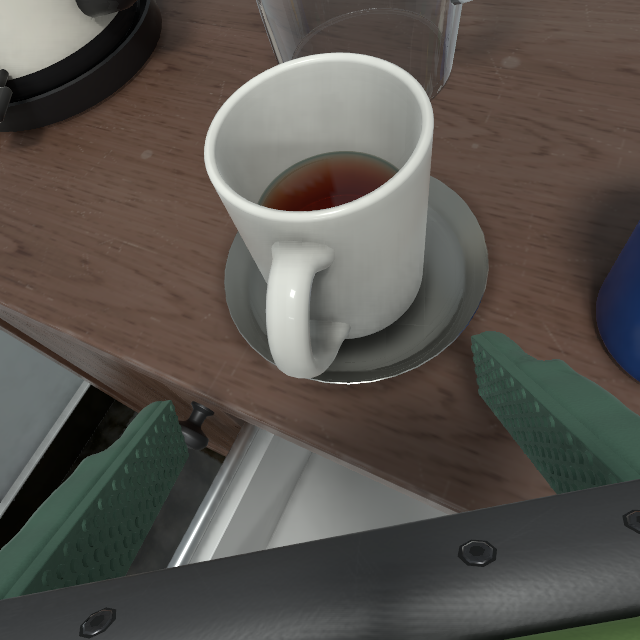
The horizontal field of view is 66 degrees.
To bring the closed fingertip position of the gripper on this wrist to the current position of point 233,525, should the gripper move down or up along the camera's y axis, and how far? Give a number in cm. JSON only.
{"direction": "down", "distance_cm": 10.8}

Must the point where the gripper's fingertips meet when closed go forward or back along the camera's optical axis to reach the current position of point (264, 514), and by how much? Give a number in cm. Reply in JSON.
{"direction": "forward", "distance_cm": 19.8}

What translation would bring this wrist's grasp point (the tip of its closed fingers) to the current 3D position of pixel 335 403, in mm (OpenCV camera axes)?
(5, 10, 45)

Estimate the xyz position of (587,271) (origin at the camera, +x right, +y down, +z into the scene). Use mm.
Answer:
(128, -23, 238)

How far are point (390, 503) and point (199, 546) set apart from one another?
16.8 cm

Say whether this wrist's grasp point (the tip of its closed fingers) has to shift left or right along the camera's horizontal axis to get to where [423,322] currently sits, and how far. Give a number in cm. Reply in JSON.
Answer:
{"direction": "right", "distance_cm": 4.8}

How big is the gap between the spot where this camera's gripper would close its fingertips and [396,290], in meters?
0.057

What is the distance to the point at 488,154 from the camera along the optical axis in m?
0.281

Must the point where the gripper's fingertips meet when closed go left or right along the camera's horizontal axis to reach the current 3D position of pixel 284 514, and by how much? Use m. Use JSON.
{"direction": "left", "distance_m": 0.032}

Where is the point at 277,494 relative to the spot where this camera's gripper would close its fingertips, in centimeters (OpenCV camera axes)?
(-3.6, 11.0, 21.1)

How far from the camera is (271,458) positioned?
0.354 meters

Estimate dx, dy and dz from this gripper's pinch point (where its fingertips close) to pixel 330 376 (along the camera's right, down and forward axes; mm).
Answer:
(3, -3, 43)

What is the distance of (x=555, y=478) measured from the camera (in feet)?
0.394

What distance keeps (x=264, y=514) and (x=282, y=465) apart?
0.040 meters

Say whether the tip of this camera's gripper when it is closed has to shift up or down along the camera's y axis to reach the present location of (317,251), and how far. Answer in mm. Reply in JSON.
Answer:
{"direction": "up", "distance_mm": 51}

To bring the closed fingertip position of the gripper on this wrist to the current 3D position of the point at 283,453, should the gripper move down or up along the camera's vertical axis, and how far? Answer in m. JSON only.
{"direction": "down", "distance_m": 0.072}

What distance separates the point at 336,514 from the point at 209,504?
15.6 cm

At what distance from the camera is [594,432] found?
0.330 ft

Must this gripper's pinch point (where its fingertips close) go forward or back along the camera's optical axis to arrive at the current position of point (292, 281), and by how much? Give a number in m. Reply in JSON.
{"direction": "back", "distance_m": 0.028}

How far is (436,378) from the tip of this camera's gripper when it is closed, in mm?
66
